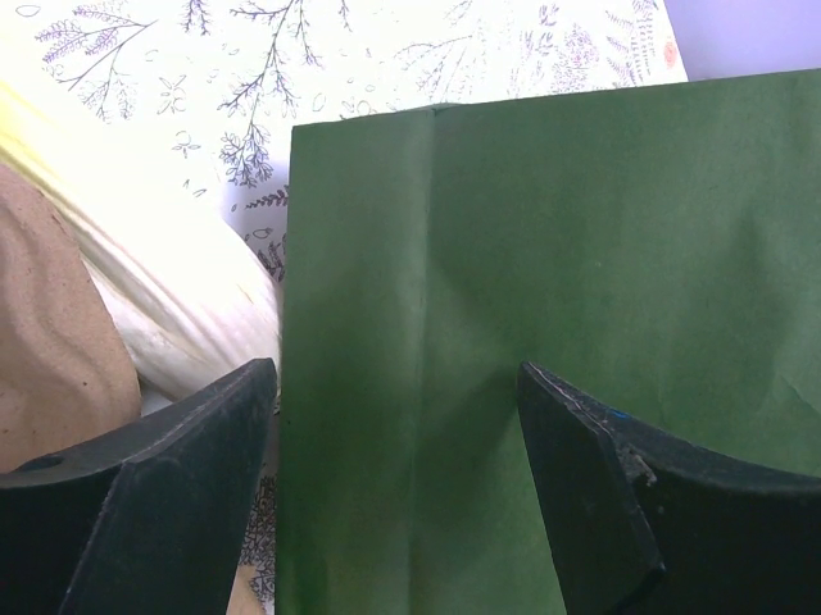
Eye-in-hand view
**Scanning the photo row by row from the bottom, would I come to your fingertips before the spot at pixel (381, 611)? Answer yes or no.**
no

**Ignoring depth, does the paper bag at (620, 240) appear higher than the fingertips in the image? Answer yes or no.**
yes

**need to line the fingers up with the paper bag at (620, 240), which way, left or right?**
right

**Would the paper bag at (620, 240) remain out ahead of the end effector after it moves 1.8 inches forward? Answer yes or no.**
no

